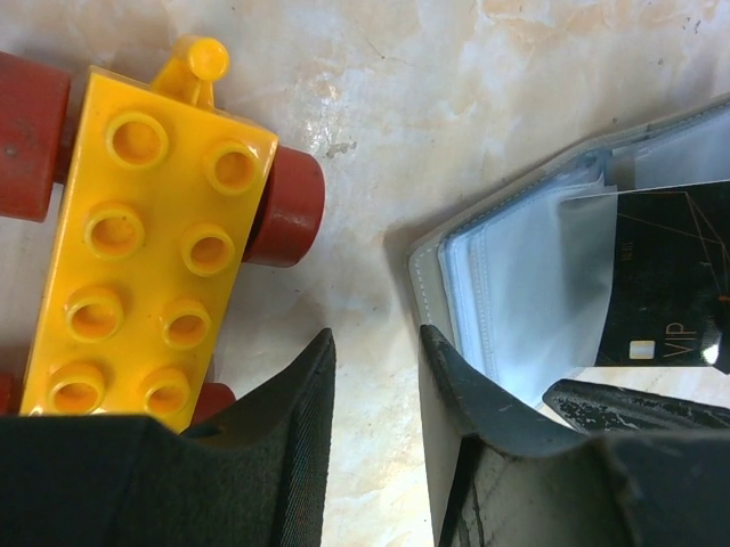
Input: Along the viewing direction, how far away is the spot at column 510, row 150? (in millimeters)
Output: 155 millimeters
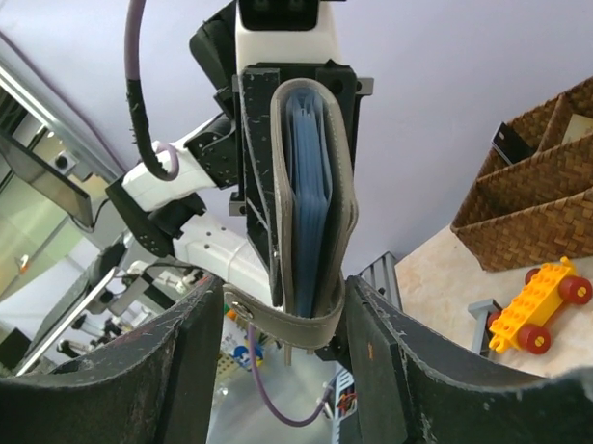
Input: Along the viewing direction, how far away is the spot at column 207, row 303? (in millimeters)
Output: 113 millimeters
